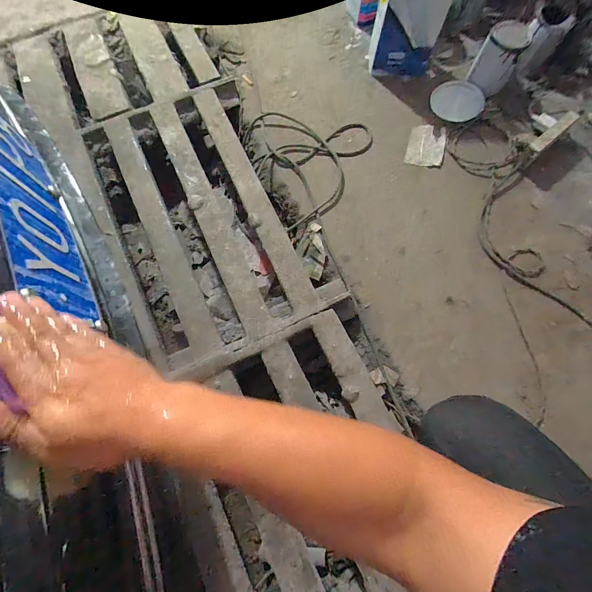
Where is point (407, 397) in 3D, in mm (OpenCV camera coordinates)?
(248, 225, 682)

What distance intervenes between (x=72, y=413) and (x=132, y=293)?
547 mm

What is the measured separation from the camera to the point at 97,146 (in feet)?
2.86

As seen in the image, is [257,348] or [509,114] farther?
[509,114]

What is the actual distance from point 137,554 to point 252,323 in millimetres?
427

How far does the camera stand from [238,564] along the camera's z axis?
0.59 meters

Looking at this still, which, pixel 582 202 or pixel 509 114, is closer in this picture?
pixel 582 202

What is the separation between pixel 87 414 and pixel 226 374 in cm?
46.0

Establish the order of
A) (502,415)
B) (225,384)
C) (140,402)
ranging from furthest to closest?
(225,384), (502,415), (140,402)

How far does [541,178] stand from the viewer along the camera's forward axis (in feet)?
2.67

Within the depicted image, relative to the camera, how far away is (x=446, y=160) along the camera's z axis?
837 millimetres

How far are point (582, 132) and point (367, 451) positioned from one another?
123.8cm

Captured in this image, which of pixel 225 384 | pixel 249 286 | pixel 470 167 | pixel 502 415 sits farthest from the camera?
pixel 470 167

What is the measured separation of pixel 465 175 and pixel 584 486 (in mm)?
745

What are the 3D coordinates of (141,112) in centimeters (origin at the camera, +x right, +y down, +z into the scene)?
(-43.9, -52.1, 87.5)

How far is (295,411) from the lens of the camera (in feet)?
0.81

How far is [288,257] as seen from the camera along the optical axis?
2.389 feet

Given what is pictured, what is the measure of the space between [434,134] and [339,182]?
32.7 centimetres

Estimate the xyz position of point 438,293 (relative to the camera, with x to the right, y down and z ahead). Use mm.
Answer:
(346, -5, 746)

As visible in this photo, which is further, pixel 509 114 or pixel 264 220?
pixel 509 114

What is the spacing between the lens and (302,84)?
943mm

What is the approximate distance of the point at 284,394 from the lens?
64.3cm

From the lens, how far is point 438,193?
0.82m
